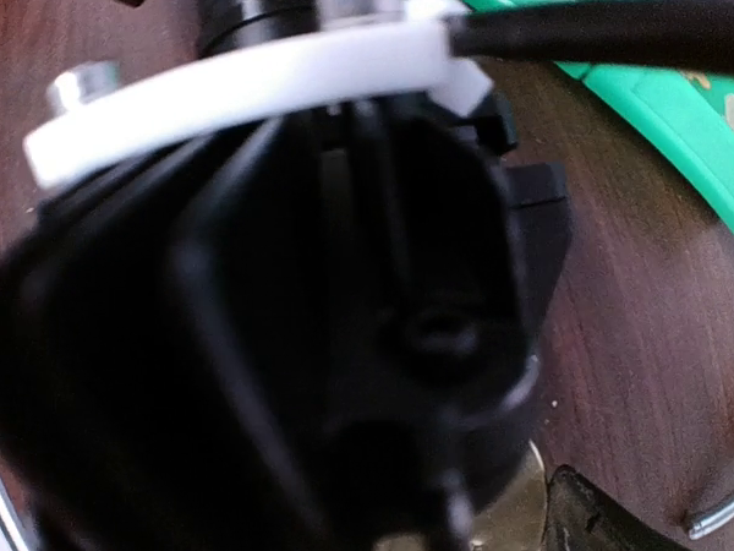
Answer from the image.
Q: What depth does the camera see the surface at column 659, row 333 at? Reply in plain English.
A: That's 153 mm.
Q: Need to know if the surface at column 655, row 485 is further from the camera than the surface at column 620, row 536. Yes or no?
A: yes
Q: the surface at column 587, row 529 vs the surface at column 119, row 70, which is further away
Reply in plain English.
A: The surface at column 119, row 70, by depth.
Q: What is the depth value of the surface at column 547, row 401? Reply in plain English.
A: Its depth is about 150 mm.
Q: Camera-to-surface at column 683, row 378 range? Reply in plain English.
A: The surface at column 683, row 378 sits about 151 mm away.
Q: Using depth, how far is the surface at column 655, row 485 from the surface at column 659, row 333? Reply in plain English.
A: Somewhere around 75 mm.
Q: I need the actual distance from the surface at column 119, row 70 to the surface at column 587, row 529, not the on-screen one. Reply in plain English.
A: Straight line: 247 mm.
